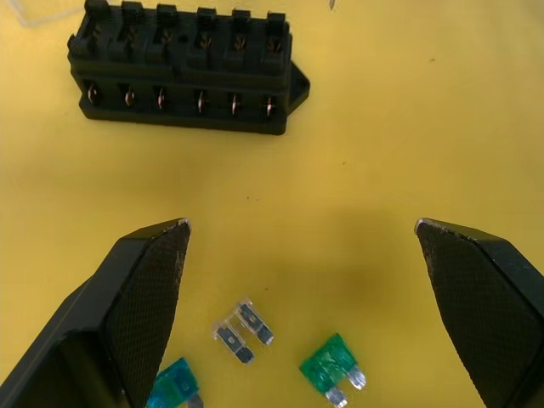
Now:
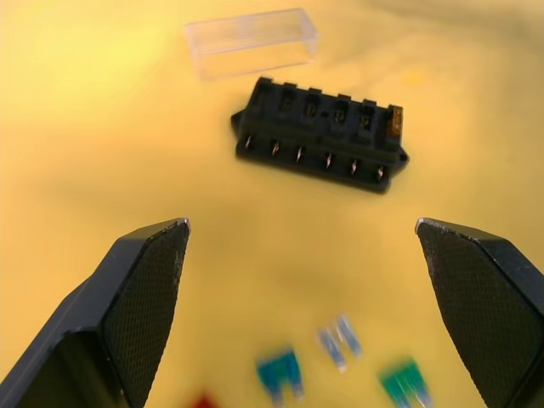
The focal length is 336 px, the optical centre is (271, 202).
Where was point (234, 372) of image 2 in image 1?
hidden
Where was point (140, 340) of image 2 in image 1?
on the gripper
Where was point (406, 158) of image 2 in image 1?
[306, 83]
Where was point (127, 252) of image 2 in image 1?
on the gripper
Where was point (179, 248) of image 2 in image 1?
on the gripper
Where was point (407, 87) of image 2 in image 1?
out of view
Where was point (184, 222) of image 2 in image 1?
on the gripper
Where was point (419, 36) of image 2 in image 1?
out of view
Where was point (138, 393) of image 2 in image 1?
on the gripper
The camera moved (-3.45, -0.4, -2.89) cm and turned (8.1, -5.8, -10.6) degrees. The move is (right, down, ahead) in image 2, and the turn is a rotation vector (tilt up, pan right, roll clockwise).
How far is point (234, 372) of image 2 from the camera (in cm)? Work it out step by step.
Match in image 1: hidden, so can't triangulate
Depth ≈ 12.9 cm
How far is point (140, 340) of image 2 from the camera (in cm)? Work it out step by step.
Match in image 1: it moves with the camera, so can't triangulate
Depth ≈ 6.8 cm
